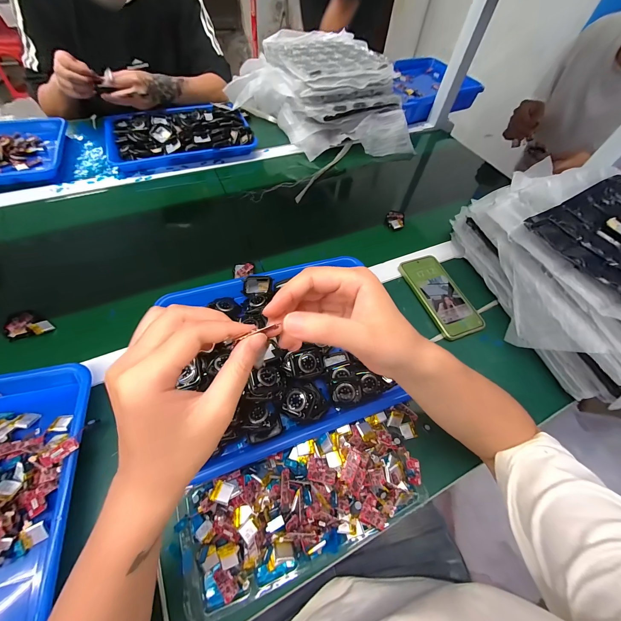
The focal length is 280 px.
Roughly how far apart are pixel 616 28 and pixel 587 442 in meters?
0.861

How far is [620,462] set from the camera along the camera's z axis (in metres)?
0.545

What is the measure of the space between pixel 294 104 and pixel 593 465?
1009mm

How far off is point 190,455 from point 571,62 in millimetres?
1098

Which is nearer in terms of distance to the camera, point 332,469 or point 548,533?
point 548,533

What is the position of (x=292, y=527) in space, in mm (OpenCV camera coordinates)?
(-18, 215, 273)

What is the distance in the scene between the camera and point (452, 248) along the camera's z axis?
534 millimetres

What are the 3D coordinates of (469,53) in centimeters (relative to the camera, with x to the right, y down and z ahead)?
(38.1, -61.5, 66.0)

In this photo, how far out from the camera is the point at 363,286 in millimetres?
201

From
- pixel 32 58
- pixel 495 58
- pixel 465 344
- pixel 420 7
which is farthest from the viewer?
pixel 420 7

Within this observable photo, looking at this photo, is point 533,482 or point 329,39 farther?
point 329,39

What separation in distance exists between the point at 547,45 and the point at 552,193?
2.905ft

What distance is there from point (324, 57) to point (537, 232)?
2.222ft

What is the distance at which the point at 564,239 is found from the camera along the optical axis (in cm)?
36.3

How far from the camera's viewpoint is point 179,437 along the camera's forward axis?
157 millimetres

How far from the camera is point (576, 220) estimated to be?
1.281 ft

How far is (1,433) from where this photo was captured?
1.027ft

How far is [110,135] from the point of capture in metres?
0.639

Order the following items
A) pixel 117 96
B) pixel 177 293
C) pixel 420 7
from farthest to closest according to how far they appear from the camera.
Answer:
pixel 420 7
pixel 117 96
pixel 177 293

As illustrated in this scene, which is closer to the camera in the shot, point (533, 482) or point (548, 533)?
point (548, 533)

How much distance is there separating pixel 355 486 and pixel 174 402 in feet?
0.783

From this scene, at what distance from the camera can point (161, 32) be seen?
2.464ft

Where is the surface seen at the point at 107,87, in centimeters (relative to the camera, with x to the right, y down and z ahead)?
(-45.8, -50.4, 62.3)
